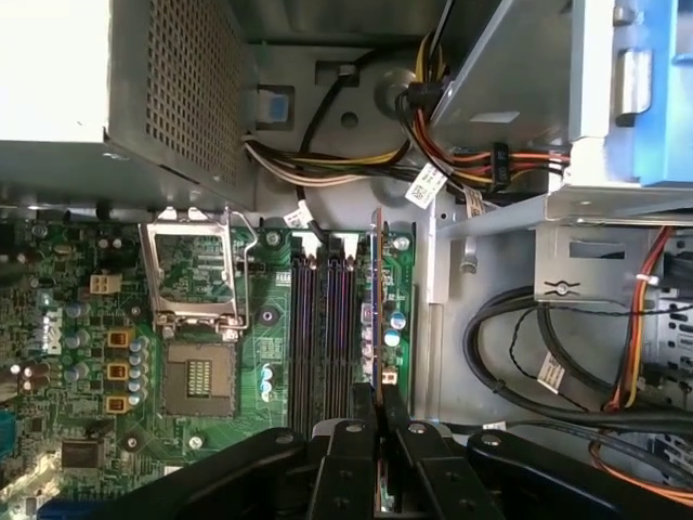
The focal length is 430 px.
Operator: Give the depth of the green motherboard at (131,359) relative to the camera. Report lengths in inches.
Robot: It's 9.2 in away.
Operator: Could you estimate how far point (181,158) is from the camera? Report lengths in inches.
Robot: Point (181,158) sits about 5.6 in away.
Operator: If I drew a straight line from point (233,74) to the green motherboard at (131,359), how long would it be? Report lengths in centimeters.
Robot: It's about 15.9 cm.
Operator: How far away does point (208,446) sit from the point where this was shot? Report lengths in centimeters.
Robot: About 24.3 cm from the camera.
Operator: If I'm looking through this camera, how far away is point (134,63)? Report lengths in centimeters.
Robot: 10.8 cm or so.
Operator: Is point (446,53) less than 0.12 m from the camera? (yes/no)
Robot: No.
